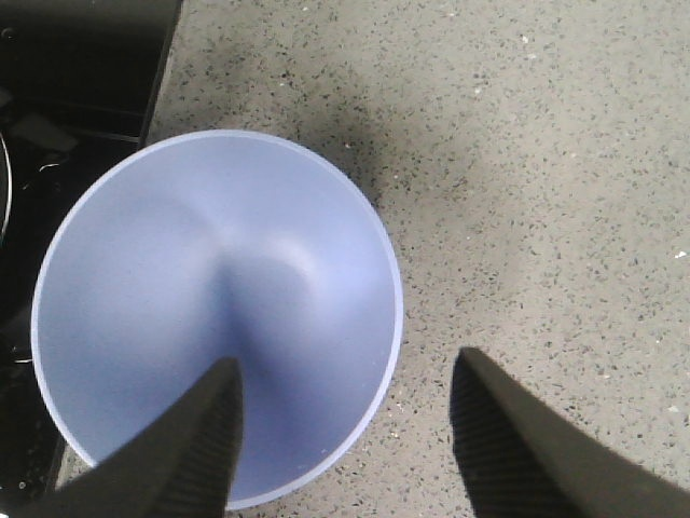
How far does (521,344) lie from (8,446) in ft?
0.876

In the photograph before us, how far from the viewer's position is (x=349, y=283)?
25.5cm

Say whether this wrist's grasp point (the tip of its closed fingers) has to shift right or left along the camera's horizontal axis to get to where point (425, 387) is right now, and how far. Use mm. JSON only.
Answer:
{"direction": "right", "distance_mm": 38}

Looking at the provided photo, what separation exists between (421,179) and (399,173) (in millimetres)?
12

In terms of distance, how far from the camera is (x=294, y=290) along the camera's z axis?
27.0 cm

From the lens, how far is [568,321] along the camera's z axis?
0.268 meters

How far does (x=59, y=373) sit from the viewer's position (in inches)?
8.26

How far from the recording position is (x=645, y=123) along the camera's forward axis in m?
0.286

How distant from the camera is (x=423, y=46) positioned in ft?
0.997

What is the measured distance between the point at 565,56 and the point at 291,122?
157 mm

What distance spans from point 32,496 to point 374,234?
0.220 meters

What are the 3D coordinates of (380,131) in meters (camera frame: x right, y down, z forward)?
(0.017, -0.065, 0.295)

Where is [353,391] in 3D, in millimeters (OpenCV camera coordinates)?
(2, 62, 227)

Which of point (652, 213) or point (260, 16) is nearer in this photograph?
point (652, 213)

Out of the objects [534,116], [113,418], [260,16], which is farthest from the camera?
[260,16]

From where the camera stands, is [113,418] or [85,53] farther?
[85,53]

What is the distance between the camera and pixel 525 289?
27.2cm

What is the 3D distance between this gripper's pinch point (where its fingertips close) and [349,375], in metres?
0.125

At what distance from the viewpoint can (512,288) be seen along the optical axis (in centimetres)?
27.3

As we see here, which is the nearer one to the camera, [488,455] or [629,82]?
[488,455]

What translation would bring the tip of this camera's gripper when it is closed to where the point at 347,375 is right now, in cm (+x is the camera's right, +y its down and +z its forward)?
(-0.1, 2.6, 12.3)

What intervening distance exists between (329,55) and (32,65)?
6.97 inches

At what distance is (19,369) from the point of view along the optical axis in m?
0.280

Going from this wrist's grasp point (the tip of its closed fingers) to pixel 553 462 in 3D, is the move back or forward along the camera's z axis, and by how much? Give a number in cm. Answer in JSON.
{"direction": "back", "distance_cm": 4.6}

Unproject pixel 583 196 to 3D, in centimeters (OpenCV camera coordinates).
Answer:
(12.4, -2.7, 28.0)

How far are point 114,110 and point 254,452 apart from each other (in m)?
0.208

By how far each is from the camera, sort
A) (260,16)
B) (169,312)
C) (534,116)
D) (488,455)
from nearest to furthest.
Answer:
(488,455)
(169,312)
(534,116)
(260,16)
